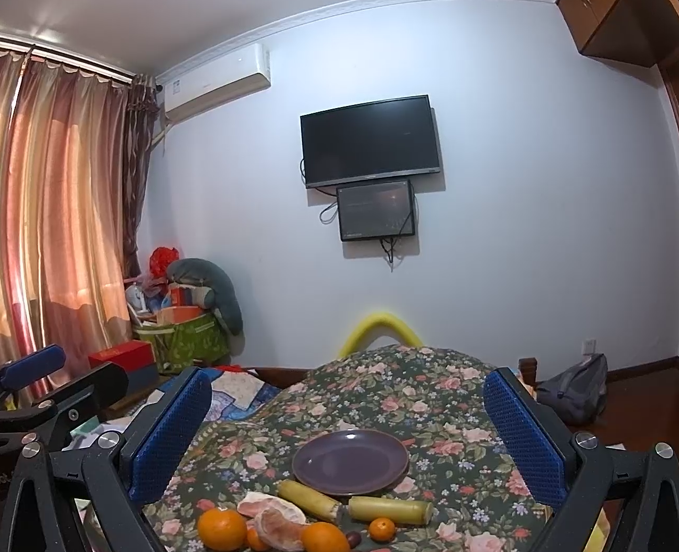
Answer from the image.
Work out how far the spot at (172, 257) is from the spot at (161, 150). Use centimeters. That's roughly 84.6 cm.
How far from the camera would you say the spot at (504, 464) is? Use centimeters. 42.6 cm, roughly.
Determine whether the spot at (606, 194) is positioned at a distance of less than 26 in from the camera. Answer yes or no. No
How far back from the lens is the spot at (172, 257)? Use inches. It's roughly 80.7 in from the lens.
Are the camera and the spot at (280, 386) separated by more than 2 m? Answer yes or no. No
